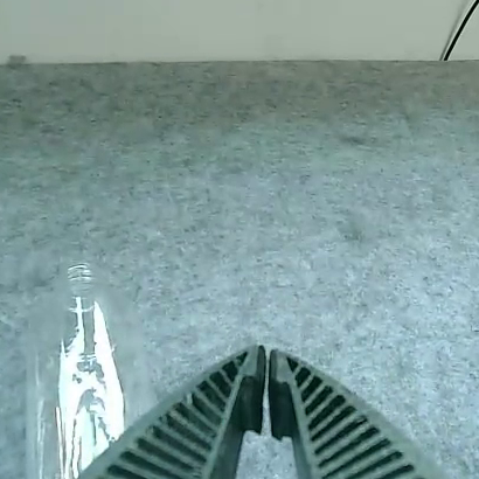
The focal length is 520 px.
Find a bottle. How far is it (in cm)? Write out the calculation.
Position in the image: (88, 377)
Opposite edges: (28, 383), (148, 383)
Span in pixels = 148 - 28 = 120 px
Physical span ≈ 4.6 cm
Depth = focal length · physical span / span in pixels = 520 · 4.6 / 120 = 19.9 cm
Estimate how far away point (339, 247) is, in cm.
29.7
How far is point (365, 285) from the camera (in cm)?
27.8
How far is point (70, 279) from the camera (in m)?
0.25
